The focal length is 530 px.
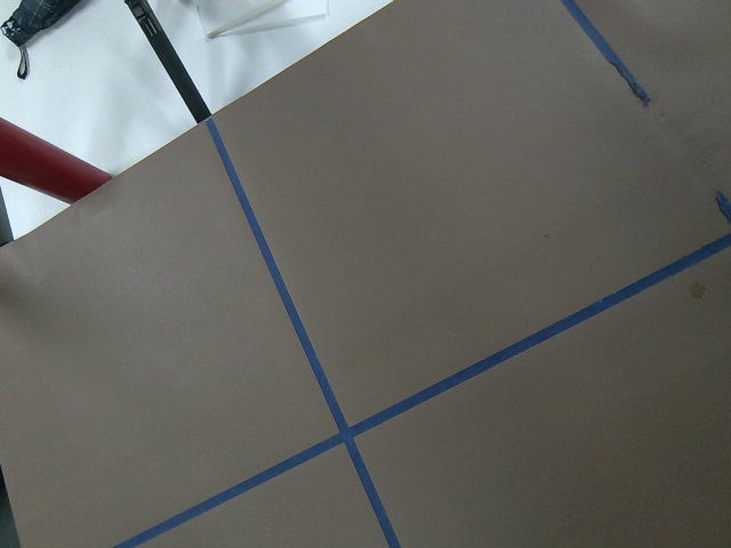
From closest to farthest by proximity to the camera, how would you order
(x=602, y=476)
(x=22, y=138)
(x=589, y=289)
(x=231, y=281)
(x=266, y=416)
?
(x=602, y=476) < (x=589, y=289) < (x=266, y=416) < (x=231, y=281) < (x=22, y=138)

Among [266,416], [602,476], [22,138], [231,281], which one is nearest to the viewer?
[602,476]

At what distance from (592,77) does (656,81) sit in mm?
58

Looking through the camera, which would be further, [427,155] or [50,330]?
[50,330]

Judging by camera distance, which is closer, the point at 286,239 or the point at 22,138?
the point at 286,239

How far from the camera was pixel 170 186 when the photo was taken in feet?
2.077

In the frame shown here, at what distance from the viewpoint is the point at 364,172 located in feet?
1.866

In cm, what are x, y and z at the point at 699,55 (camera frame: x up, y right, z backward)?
(21.0, 31.5, -49.9)

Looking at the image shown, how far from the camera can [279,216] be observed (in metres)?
0.587

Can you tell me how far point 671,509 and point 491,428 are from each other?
15.5 cm

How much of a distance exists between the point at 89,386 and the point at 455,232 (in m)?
0.448

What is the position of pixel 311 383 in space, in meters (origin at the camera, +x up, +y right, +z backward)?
(-0.108, -0.056, -0.540)

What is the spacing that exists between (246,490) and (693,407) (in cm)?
42.0

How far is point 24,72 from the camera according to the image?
888 millimetres

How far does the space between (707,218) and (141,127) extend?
0.733 m

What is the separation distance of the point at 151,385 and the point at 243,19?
20.80 inches

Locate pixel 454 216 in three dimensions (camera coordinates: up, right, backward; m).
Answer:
(0.061, 0.088, -0.533)

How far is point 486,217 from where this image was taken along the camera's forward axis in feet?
1.720

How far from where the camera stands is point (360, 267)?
0.550 metres

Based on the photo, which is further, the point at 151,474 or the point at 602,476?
the point at 151,474

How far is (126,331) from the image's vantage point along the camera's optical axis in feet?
2.003

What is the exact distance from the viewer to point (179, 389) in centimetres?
57.8

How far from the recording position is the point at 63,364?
62.5 centimetres
